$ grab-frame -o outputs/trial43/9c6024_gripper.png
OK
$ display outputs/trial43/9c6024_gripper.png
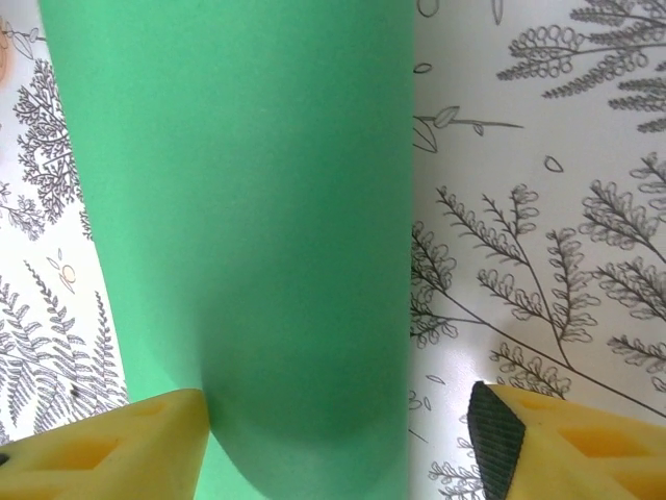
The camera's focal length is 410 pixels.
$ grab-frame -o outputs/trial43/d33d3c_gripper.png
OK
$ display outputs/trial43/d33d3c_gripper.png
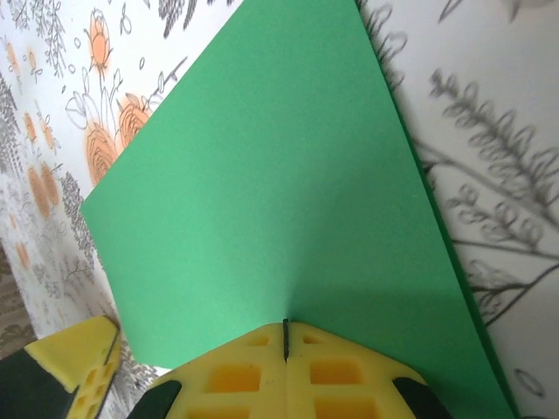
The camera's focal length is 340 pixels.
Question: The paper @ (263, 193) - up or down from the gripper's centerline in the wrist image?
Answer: up

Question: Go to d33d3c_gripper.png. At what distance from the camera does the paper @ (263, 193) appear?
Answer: 0.085 m

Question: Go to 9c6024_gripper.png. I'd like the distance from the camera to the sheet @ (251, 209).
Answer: 0.079 m

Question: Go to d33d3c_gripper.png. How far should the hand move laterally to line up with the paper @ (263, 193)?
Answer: 0.006 m to the left

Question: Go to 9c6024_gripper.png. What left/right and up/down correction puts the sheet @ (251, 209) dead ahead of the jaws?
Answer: 0.018 m to the left; 0.045 m up

